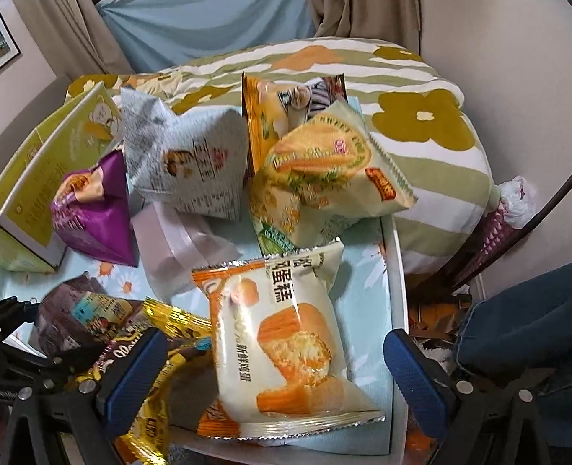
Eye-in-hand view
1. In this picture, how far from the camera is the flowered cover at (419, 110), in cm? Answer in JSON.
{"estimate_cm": 53.7}
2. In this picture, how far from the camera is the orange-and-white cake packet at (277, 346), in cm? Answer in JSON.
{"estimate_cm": 11.5}
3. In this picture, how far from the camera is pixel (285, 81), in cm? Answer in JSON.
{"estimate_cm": 71.1}
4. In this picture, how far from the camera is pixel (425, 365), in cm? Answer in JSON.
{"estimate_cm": 7.2}
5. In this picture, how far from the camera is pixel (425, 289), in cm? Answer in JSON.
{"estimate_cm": 81.5}
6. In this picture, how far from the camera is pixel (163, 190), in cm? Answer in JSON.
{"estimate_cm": 15.9}
